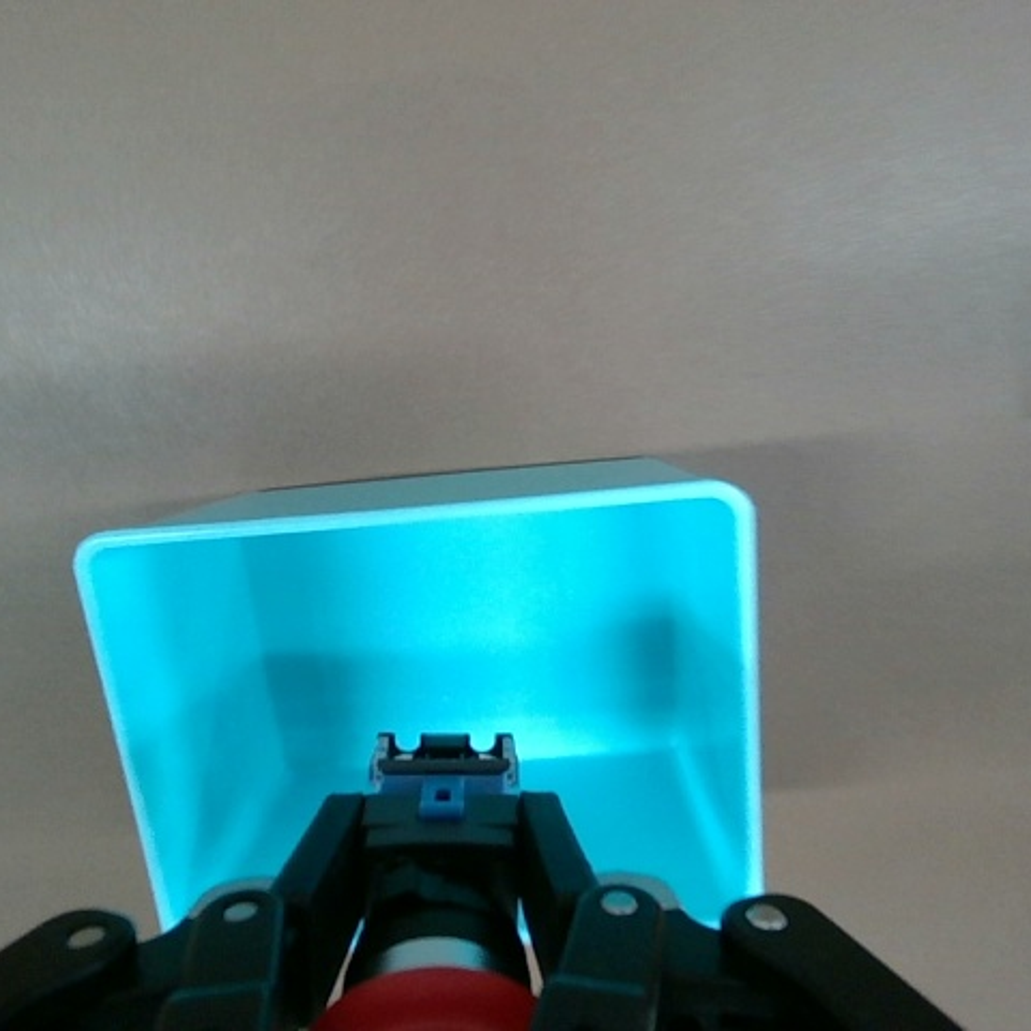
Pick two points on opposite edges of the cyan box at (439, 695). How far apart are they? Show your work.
Physical size ≈ 13.9 cm
Edge pixels: (108, 702), (757, 689)
Size in pixels = √((757 − 108)² + (702 − 689)²) = 649 px
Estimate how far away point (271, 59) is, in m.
0.21
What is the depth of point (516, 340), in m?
0.23
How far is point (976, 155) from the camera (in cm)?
21.0
